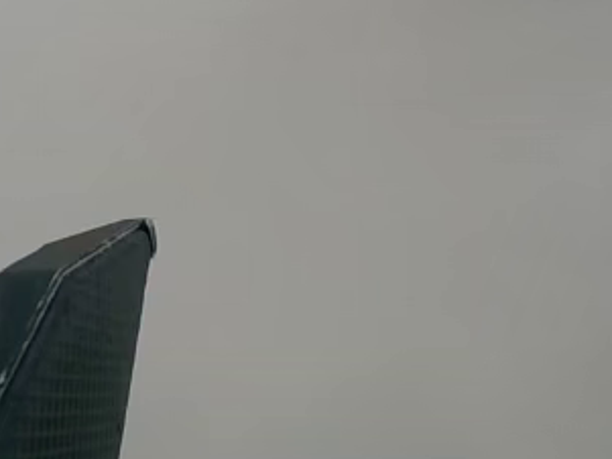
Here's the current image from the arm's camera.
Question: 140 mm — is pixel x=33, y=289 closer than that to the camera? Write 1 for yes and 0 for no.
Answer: 1

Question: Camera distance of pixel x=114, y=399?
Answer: Somewhere near 87 mm.

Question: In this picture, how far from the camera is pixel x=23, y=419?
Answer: I'd say 65 mm.

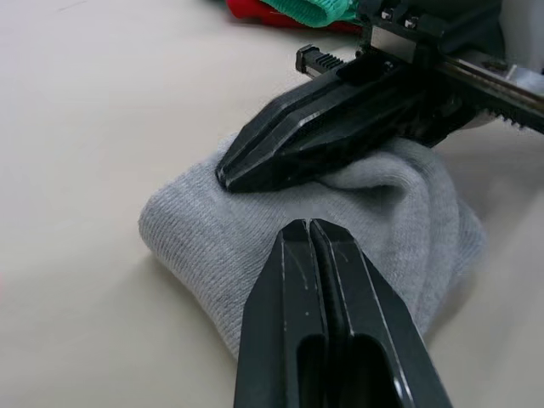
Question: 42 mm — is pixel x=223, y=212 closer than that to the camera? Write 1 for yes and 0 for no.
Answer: 0

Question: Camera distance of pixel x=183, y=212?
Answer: Somewhere near 96 mm.

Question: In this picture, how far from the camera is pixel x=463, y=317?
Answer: I'd say 105 mm.

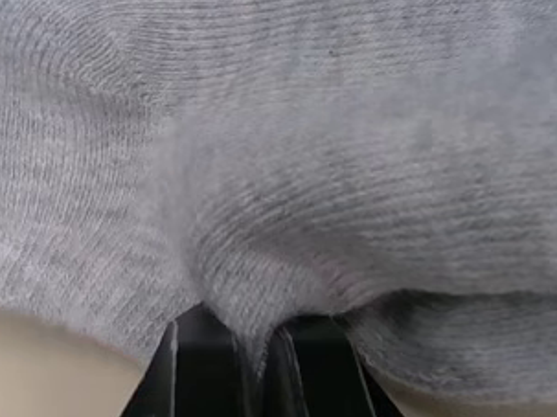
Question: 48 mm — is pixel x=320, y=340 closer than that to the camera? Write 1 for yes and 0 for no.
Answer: 0

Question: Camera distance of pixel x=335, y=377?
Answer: Somewhere near 69 mm.

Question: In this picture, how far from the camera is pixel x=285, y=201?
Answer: I'd say 76 mm.

